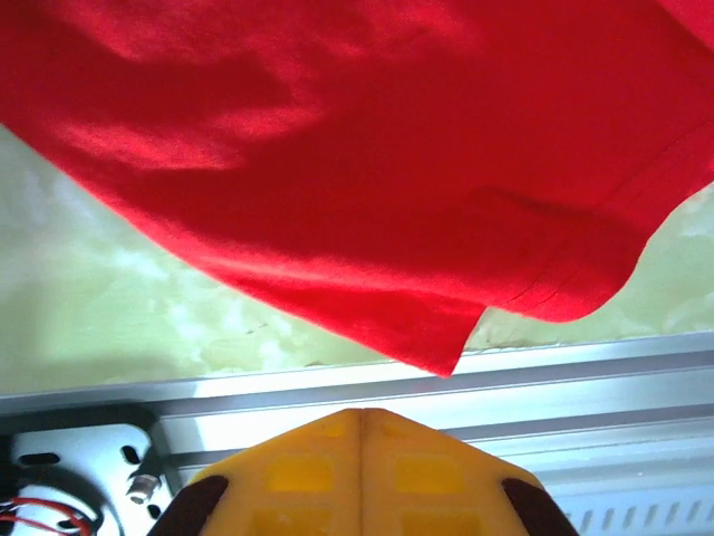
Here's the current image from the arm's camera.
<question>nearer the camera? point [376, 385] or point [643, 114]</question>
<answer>Point [643, 114] sits closer.</answer>
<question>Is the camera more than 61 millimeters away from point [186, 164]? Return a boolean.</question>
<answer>True</answer>
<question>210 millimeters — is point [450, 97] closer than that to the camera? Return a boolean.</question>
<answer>True</answer>
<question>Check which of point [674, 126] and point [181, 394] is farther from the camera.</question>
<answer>That would be point [181, 394].</answer>
